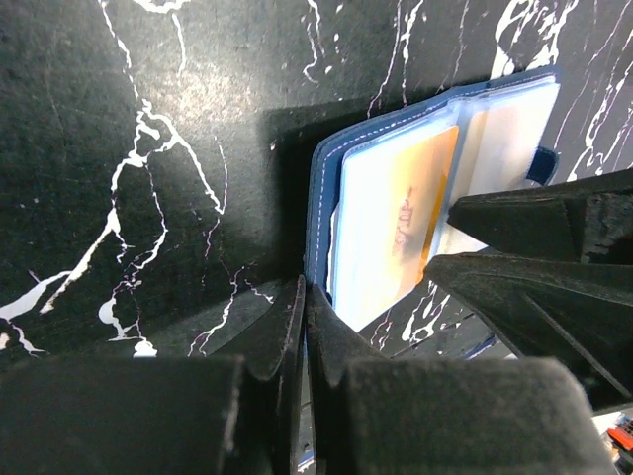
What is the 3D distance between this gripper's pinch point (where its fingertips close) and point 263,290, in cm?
1.8

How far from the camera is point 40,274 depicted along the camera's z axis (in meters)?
0.103

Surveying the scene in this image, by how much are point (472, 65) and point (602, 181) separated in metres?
0.070

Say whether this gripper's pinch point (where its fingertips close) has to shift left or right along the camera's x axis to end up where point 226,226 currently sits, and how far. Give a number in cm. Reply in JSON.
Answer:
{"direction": "left", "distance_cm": 2.6}

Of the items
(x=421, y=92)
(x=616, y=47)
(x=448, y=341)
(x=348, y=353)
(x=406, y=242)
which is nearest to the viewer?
(x=348, y=353)

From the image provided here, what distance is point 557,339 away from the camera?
14.7cm

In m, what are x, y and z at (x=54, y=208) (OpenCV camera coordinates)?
(-0.064, -0.008, 0.096)

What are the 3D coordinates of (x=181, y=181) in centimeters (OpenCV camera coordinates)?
(-3.7, -1.7, 11.2)

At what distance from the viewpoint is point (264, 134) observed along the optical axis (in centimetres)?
11.9

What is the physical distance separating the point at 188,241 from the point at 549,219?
0.487 ft

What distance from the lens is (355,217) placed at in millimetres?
132

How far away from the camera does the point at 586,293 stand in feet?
0.404

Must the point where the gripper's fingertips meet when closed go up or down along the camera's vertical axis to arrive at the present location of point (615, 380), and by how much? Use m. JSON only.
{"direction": "down", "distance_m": 0.029}

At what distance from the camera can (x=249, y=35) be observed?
0.331 feet

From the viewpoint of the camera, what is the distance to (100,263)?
0.364ft

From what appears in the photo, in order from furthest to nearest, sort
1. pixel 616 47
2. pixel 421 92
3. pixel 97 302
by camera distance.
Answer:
pixel 616 47 → pixel 421 92 → pixel 97 302

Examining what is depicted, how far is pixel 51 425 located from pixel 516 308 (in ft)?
0.506

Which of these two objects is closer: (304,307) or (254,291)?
(304,307)

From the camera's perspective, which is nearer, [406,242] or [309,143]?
[309,143]

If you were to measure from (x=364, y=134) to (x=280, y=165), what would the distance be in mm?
29

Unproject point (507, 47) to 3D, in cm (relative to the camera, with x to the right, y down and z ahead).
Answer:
(8.4, -8.2, 16.3)

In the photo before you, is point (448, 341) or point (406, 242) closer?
point (406, 242)

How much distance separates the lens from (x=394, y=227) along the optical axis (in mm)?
155

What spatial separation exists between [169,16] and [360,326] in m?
0.140

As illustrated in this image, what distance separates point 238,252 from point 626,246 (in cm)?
15.7

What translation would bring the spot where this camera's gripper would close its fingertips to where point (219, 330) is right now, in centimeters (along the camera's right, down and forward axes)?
(-3.4, 1.7, 0.5)

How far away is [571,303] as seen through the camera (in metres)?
0.133
